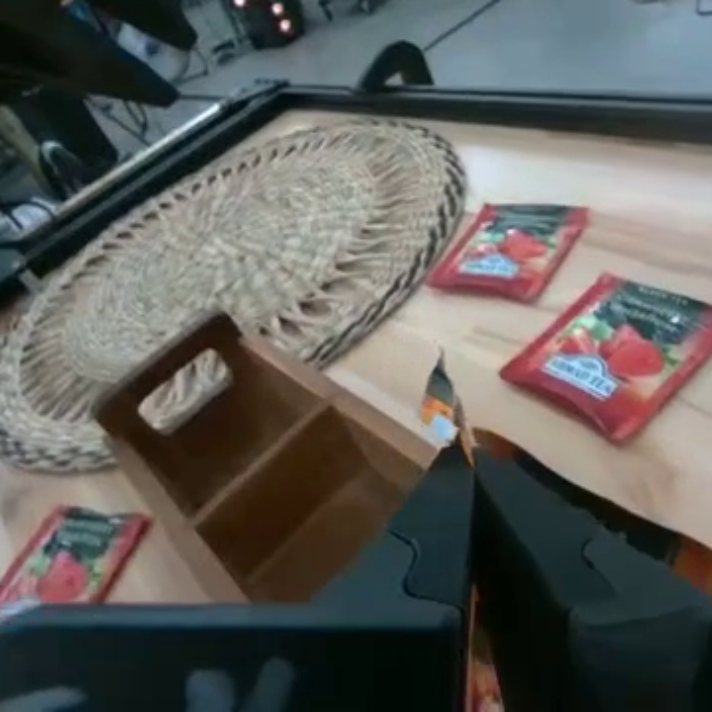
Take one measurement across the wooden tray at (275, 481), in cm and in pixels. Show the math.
Physical span ~ 7.6 cm
Edge pixels: (170, 535), (325, 380)
Span in pixels = sqrt((325 - 170)**2 + (535 - 380)**2) = 219 px
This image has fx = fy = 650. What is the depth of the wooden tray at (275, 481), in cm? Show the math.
Depth = focal length * physical span / span in pixels = 650 * 7.6 / 219 = 22.6 cm
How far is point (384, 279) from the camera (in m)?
0.361
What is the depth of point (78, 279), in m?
0.525
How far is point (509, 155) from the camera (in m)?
0.426
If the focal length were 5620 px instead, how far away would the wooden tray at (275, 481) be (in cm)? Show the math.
Depth = focal length * physical span / span in pixels = 5620 * 7.6 / 219 = 195.0 cm
